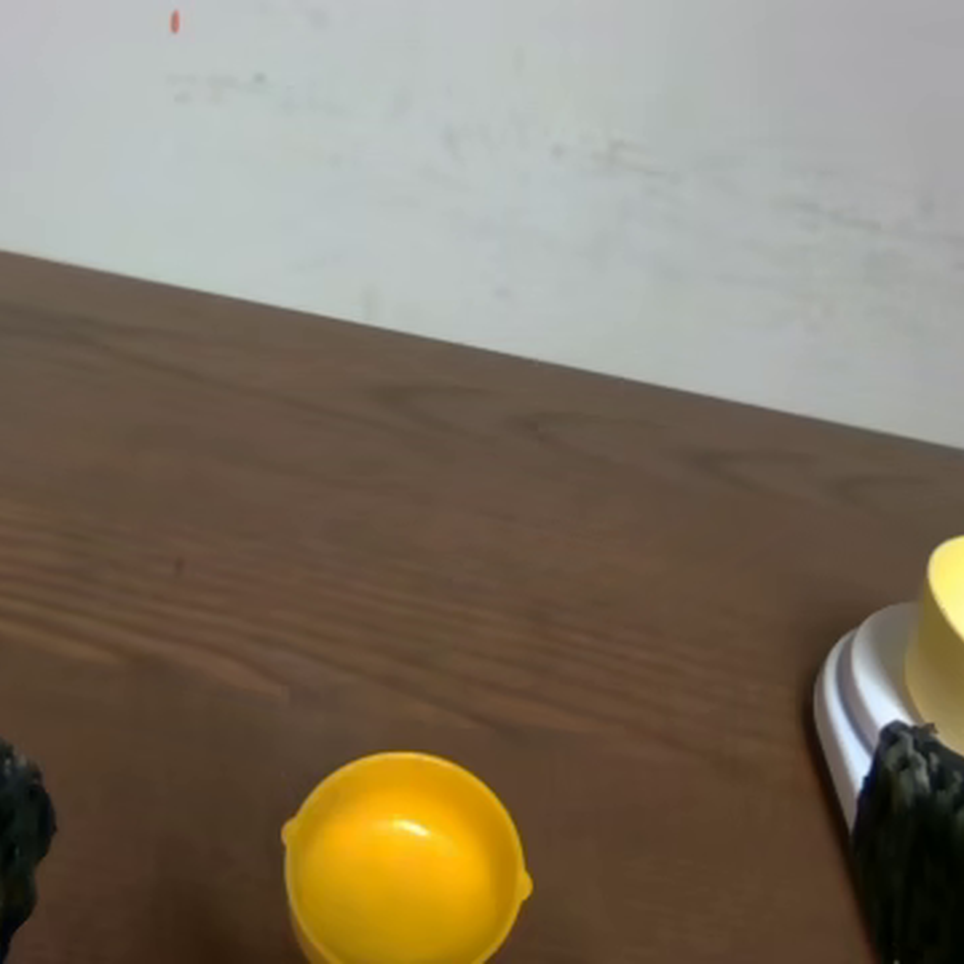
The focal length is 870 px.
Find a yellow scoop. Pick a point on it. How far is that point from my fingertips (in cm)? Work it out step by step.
Where the fingertips would meet: pixel (451, 791), depth ≈ 9.5 cm
Yellow scoop: pixel (408, 882), depth ≈ 25.2 cm
Ahead = object depth - fingertip depth = 25.2 - 9.5 = 15.7 cm
Right of the fingertips ≈ -1.4 cm
Down from the fingertips ≈ 8.2 cm
Total distance = sqrt(ahead^2 + right^2 + down^2) = sqrt(15.7^2 + (-1.4)^2 + 8.2^2) = 17.8 cm
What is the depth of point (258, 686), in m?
0.315
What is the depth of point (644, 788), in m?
0.311
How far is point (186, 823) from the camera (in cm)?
26.4
